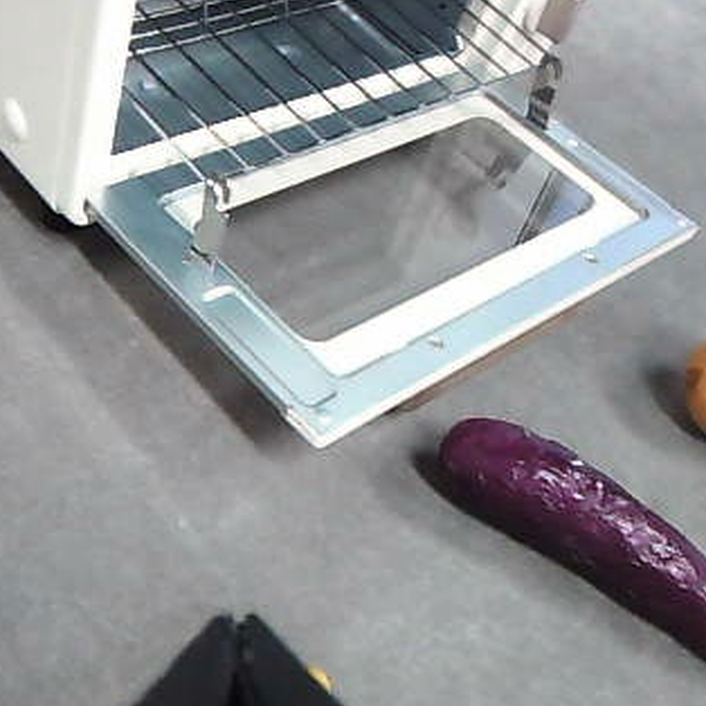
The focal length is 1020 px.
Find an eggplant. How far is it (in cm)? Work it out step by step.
Pixel: (516, 477)
Endpoints: (601, 587), (649, 511)
Apparent size = sqrt((649 - 601)^2 + (587 - 511)^2) = 90 px
Physical size ≈ 3.8 cm
Distance from the camera = focal length * physical size / apparent size = 1020 * 3.8 / 90 = 43.1 cm
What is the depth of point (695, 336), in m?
0.572
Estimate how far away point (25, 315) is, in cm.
46.2
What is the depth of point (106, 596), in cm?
38.7
